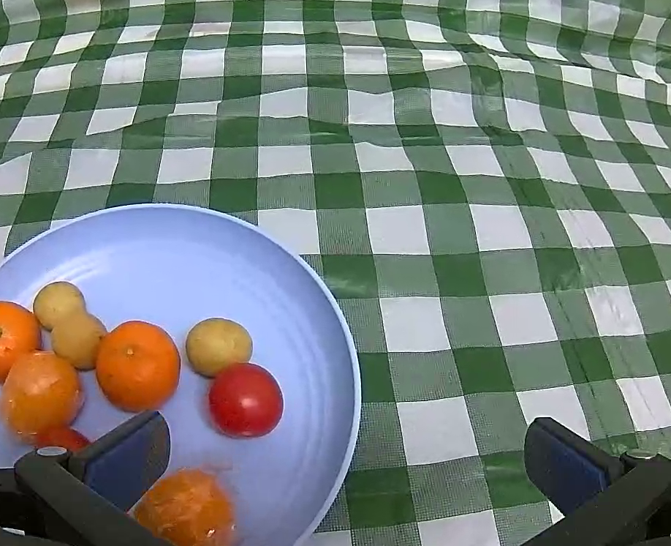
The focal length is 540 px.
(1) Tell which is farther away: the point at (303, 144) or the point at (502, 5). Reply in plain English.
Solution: The point at (502, 5) is the more distant one.
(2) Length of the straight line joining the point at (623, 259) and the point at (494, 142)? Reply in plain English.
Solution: That's roughly 0.115 m.
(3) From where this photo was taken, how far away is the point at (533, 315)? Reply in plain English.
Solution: I'd say 0.269 m.
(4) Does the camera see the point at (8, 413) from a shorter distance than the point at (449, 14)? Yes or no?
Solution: yes
